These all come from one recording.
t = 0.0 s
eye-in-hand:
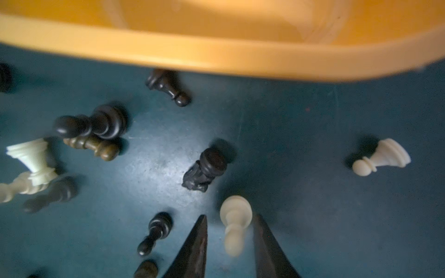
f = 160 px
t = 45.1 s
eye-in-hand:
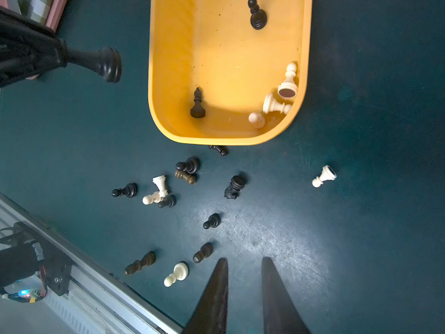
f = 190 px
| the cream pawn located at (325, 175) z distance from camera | 18.8 cm. |
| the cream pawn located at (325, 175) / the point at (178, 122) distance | 17.6 cm. |
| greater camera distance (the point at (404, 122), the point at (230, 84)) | The point at (230, 84). |
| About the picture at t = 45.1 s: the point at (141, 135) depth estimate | 31.3 cm. |
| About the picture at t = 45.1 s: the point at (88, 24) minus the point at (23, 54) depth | 24.6 cm. |
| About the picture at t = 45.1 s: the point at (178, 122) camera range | 23.1 cm. |
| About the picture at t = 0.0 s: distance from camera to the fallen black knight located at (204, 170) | 9.4 cm. |
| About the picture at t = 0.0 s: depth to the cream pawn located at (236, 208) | 9.7 cm. |
